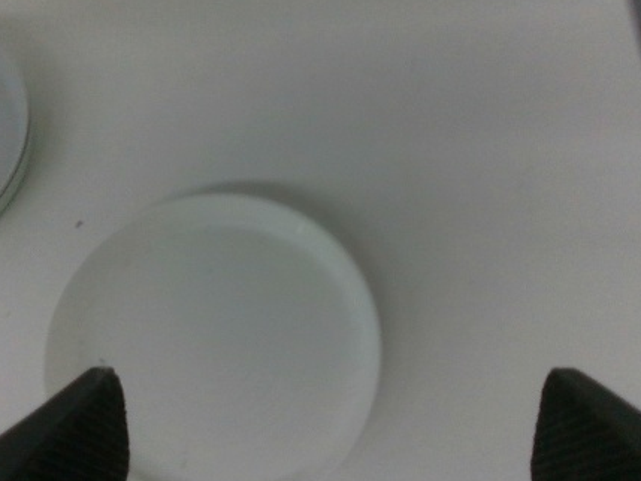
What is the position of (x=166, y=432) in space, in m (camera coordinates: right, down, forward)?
(-0.087, 0.108, 0.378)

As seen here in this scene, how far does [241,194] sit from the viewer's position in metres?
0.425

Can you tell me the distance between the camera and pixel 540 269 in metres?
0.418

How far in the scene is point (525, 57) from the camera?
0.473 metres

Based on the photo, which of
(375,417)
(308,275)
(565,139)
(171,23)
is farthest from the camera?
(171,23)

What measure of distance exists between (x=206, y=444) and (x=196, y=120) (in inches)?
8.37

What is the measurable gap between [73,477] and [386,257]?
0.333m

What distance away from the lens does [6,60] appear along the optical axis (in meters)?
0.457

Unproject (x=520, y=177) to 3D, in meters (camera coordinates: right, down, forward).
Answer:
(0.128, -0.041, 0.440)

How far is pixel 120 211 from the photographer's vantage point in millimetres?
431

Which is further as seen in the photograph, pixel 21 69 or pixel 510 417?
pixel 21 69

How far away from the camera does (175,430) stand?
14.87 inches

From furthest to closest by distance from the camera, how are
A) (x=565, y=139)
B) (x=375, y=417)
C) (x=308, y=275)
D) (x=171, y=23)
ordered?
(x=171, y=23) → (x=565, y=139) → (x=308, y=275) → (x=375, y=417)

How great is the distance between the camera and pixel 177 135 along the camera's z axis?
0.452 metres

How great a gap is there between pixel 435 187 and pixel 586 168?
0.319 feet

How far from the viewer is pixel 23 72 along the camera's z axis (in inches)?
18.39

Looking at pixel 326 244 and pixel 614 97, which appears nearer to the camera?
pixel 326 244

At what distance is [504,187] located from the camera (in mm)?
437

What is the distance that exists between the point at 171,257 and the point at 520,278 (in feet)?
0.703

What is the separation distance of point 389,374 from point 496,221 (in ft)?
0.392

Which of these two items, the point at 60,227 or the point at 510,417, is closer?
the point at 510,417

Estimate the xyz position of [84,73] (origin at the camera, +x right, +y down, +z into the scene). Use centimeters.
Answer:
(-16.5, -11.7, 46.9)

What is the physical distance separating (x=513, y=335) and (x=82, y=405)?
340mm
